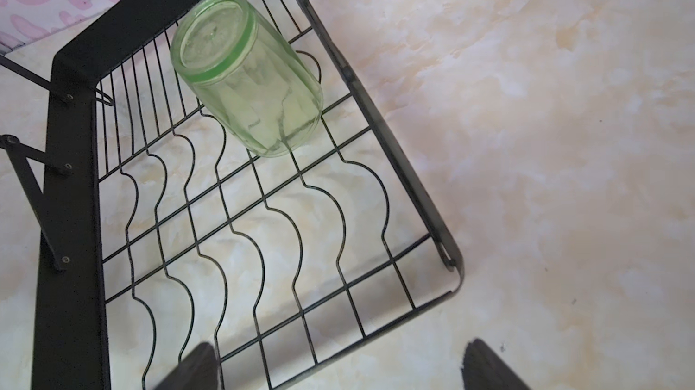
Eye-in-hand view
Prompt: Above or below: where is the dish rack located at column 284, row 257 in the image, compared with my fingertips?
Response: Above.

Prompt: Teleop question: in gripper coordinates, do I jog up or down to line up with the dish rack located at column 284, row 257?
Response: Down.

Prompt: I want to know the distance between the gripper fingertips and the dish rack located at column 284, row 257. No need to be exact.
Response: Roughly 6 inches.

